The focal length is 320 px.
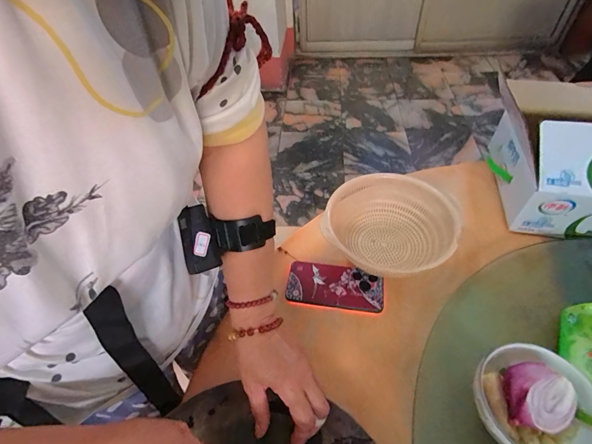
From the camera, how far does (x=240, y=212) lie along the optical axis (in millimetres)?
354

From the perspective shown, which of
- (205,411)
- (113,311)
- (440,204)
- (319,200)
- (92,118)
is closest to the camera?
(92,118)

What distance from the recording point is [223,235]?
1.171ft

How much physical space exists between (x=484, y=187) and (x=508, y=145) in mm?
96

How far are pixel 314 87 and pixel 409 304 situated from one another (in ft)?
7.378

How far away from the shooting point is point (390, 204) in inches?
26.13

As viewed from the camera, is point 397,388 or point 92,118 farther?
point 397,388

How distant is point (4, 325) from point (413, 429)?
0.454m

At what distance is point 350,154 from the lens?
199.3 centimetres

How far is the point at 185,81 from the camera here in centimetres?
21.8

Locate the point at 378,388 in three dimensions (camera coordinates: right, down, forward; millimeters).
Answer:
(118, 240, 465)

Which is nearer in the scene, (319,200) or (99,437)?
(99,437)

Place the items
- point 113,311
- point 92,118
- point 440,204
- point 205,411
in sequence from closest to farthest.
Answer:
point 92,118 < point 113,311 < point 205,411 < point 440,204

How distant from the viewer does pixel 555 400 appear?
0.351 meters

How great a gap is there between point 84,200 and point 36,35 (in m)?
0.082

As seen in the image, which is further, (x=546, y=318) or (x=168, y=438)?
(x=546, y=318)

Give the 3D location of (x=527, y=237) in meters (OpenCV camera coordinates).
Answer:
(0.448, 0.029, 0.628)

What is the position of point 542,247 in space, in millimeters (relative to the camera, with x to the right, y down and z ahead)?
(467, 49, 613)

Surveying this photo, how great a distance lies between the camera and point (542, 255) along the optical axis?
603 millimetres

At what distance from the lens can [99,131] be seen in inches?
7.05

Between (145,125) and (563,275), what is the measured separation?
68.9cm

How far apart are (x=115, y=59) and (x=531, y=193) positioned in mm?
651

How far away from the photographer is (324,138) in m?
2.100
